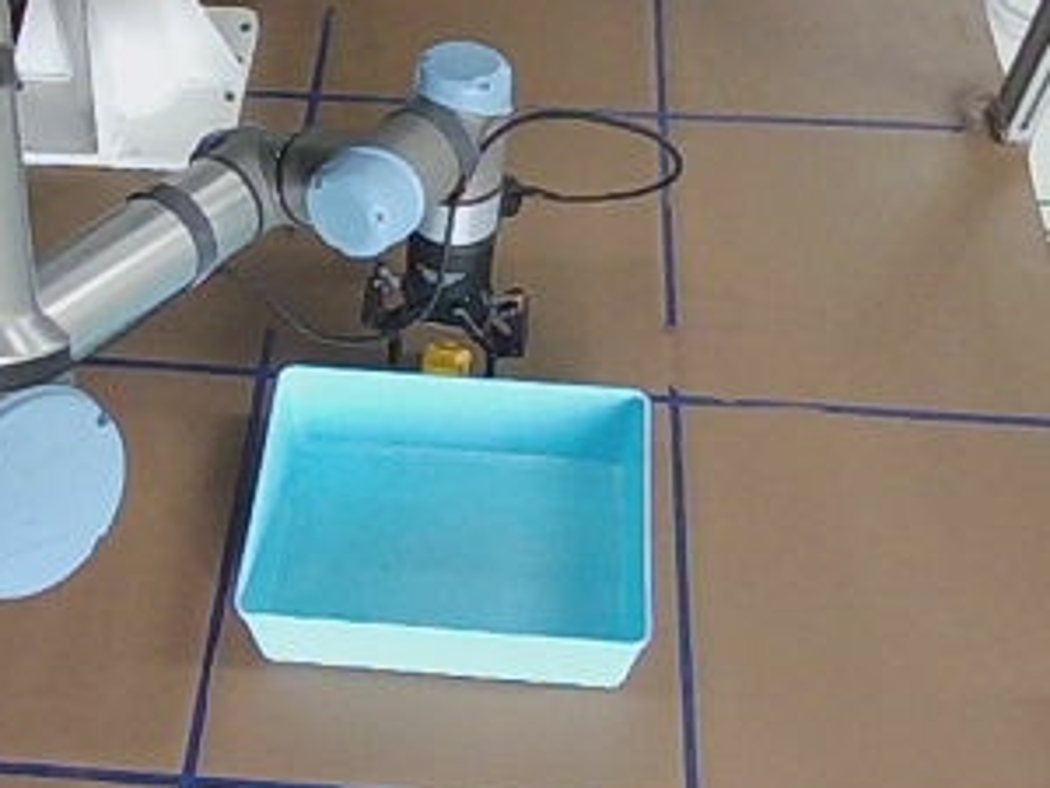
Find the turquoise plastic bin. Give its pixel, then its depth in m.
(467, 527), 1.149 m
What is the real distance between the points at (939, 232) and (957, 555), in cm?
39.1
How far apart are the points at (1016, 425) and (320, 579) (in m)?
0.67
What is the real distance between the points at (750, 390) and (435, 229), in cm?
37.8
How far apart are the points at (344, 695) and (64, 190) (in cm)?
66.3
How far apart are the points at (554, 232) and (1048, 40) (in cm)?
54.3
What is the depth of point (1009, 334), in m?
1.28
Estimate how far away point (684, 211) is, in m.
1.38
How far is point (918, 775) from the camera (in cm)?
102.8
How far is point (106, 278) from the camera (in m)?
0.89
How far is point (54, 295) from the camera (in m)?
0.86
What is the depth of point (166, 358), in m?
1.26
